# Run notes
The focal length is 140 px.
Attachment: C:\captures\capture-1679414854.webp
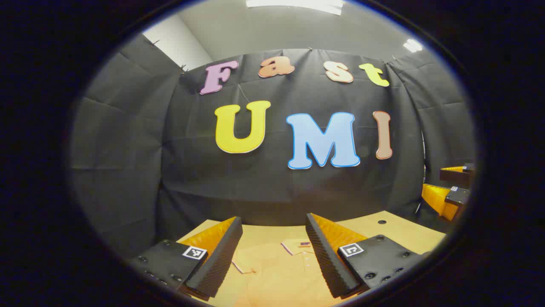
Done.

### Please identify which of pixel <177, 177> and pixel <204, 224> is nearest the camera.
It looks like pixel <204, 224> is nearer.

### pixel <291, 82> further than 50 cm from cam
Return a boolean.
true

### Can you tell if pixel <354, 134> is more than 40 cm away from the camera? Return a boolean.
true

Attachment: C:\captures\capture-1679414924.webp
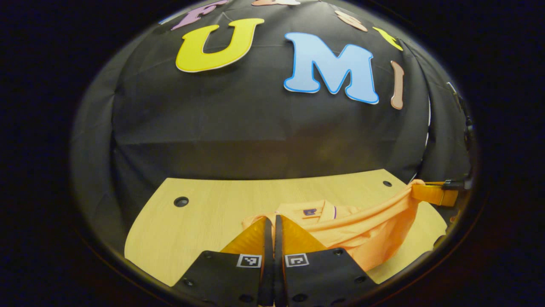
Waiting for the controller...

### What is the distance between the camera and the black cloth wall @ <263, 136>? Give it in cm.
Roughly 45.2 cm from the viewpoint.

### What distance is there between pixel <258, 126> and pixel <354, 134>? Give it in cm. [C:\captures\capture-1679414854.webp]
I'd say 58.2 cm.

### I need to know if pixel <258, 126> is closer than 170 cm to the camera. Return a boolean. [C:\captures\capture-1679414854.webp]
true

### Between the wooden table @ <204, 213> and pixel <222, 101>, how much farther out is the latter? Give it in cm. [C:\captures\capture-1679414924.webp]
Looks like 5.3 cm.

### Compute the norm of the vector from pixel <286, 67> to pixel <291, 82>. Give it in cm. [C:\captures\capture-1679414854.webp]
Close to 23.4 cm.

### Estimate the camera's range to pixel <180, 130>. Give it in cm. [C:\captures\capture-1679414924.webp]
The depth is 41.0 cm.

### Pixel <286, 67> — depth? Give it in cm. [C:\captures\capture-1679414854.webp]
About 84.0 cm from the camera.

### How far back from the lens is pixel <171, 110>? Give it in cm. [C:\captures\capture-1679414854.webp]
Pixel <171, 110> sits about 89.1 cm away.

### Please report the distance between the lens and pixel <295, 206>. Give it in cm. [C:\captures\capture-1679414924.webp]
Close to 38.0 cm.

